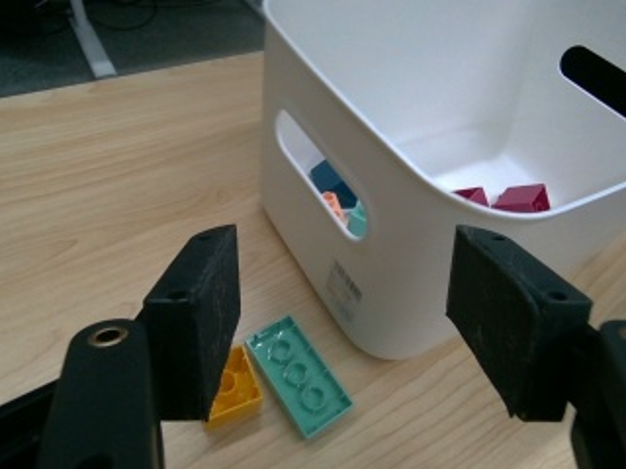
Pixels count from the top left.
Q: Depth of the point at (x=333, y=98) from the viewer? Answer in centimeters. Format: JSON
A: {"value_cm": 17.0}
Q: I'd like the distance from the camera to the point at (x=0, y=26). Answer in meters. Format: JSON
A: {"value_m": 1.437}
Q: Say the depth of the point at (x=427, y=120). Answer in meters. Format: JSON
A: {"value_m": 0.381}
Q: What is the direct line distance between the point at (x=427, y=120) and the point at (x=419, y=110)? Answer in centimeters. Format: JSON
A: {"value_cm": 2.1}
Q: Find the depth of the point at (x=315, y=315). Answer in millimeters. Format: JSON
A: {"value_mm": 273}
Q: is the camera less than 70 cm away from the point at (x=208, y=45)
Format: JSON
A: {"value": false}
